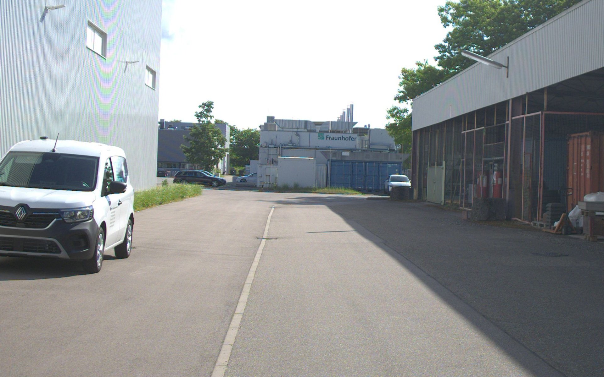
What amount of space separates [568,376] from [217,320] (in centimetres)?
406

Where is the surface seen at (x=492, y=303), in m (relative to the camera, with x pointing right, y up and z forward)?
(2.23, -1.37, 12.50)

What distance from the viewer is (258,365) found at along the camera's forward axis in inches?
339

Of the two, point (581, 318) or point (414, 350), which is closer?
point (414, 350)

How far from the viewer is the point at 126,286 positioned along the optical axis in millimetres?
13370

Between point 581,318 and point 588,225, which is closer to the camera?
point 581,318

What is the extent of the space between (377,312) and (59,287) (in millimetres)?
3843

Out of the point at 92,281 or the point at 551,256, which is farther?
the point at 551,256

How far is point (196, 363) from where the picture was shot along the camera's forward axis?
8.56 metres

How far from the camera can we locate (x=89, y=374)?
25.8 ft

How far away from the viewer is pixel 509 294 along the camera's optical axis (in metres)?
13.4

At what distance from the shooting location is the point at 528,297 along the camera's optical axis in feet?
43.0

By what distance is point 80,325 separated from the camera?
1020 centimetres

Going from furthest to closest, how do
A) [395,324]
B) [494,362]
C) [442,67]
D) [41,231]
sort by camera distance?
[442,67], [41,231], [395,324], [494,362]

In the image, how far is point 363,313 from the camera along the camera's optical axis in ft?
38.2

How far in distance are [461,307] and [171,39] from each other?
5004cm

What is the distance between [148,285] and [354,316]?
126 inches

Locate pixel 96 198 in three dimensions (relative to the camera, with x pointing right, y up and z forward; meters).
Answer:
(-2.74, -0.19, 14.49)

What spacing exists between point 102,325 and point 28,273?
4312 mm

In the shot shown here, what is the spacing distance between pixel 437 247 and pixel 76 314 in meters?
11.8

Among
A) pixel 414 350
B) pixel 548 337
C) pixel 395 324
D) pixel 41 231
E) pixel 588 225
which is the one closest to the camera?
pixel 414 350

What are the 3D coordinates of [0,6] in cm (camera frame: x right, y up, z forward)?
(-725, 428, 2605)

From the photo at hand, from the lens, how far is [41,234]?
1382 centimetres
